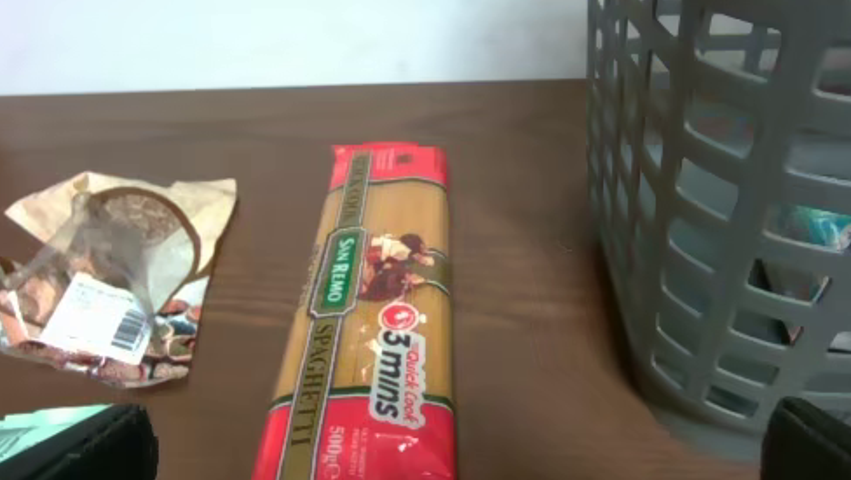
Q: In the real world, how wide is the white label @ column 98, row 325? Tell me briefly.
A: That'd be about 49 millimeters.
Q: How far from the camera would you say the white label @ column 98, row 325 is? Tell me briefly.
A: I'd say 306 millimeters.
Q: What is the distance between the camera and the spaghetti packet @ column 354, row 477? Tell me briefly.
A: Estimated at 225 millimeters.
